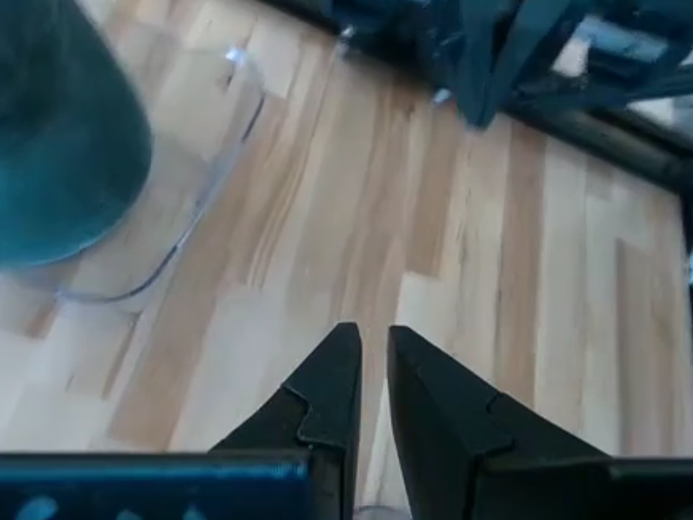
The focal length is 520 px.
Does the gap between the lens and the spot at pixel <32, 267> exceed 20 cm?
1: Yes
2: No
1
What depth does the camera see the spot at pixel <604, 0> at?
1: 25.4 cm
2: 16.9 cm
1
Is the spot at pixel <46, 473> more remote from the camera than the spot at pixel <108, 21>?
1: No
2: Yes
1
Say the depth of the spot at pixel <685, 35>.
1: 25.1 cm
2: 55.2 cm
1
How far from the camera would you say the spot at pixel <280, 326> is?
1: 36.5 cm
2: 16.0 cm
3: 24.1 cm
1
